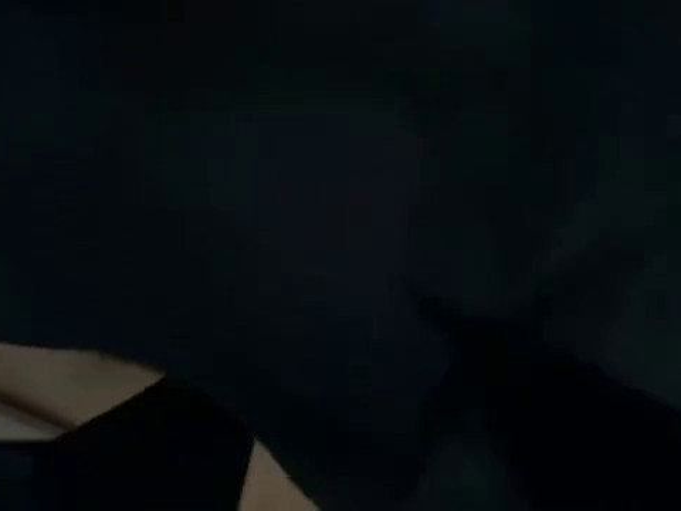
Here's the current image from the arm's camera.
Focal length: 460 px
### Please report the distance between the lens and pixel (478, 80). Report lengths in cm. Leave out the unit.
10.3

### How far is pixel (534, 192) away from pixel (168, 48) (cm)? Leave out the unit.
8.8

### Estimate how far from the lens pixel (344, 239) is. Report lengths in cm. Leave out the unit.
10.9

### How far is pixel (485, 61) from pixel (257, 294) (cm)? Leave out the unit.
7.4

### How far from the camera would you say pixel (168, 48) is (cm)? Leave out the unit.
9.6

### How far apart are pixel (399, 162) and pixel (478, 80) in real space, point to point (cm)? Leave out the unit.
2.5

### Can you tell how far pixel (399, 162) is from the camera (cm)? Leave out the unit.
10.5

